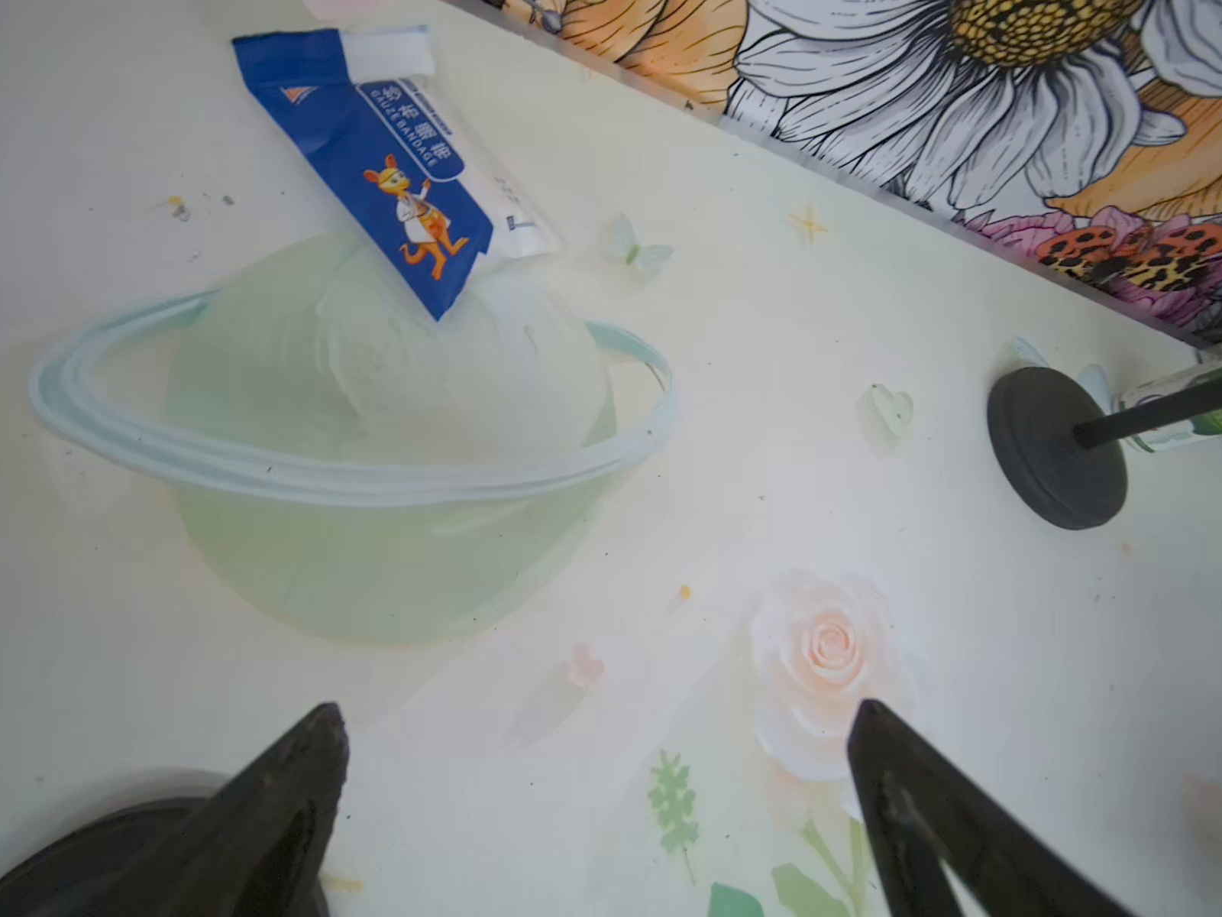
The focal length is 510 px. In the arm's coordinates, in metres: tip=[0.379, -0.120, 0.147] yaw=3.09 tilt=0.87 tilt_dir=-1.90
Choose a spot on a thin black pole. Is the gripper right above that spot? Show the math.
Thin black pole: at (1203, 396)
Going straight down, the gripper lands at: (505, 685)
Gap right in the picture ≈ 0.401 m
Gap up in the picture ≈ 0.145 m
Picture right, in the arm's axes = (cos(yaw), sin(yaw)) = (cos(3.09), sin(3.09)) = (-0.999, 0.052)
Picture up, in the arm's axes = (-sin(yaw), cos(yaw)) = (-0.052, -0.999)
Move = gap right * picture right + gap up * picture up = 0.401 * (-0.999, 0.052) + 0.145 * (-0.052, -0.999) = (-0.408, -0.124) m
New position = tip + move = (0.379, -0.120) + (-0.408, -0.124) = (-0.029, -0.244) m
Length of the move = sqrt((-0.408)^2 + (-0.124)^2) = 0.426 m
Lined up (within 0.02 m)? 0.426 >= 0.02, so no
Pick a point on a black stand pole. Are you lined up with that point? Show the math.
Black stand pole: at (1055, 437)
Going straight down, the gripper lands at: (505, 685)
Gap right in the picture ≈ 0.387 m
Gap up in the picture ≈ 0.145 m
Picture right, in the arm's axes = (cos(yaw), sin(yaw)) = (cos(3.09), sin(3.09)) = (-0.999, 0.052)
Picture up, in the arm's axes = (-sin(yaw), cos(yaw)) = (-0.052, -0.999)
Move = gap right * picture right + gap up * picture up = 0.387 * (-0.999, 0.052) + 0.145 * (-0.052, -0.999) = (-0.394, -0.125) m
New position = tip + move = (0.379, -0.120) + (-0.394, -0.125) = (-0.015, -0.245) m
Length of the move = sqrt((-0.394)^2 + (-0.125)^2) = 0.413 m
Lined up (within 0.02 m)? 0.413 >= 0.02, so no
